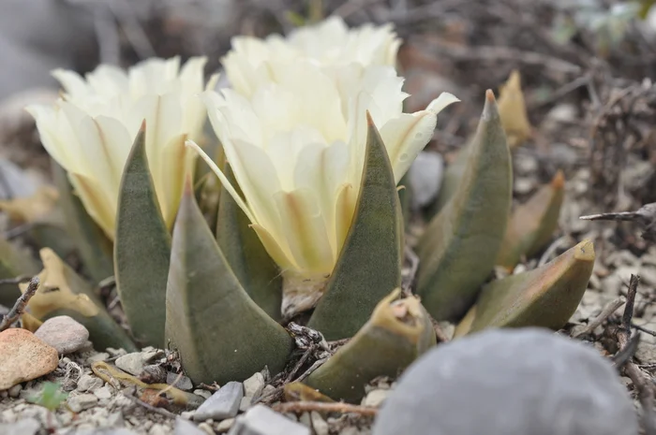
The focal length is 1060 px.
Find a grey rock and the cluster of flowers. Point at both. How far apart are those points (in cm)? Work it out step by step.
Grey rock: pixel (425, 178), depth ≈ 25.5 cm
Cluster of flowers: pixel (256, 133), depth ≈ 18.8 cm
Offset in the image plane ≈ 3.7 cm
Depth offset = 25.5 - 18.8 = 6.7 cm
Straight-line distance = √(offset in the image plane² + depth offset²) = √(3.7² + 6.7²) = 7.7 cm
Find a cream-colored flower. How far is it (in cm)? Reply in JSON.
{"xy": [311, 157], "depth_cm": 17.9}
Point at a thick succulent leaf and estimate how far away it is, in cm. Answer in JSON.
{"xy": [468, 224], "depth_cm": 20.7}
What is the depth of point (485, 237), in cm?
20.8
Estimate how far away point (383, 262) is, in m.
0.188
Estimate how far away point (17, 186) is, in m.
0.268
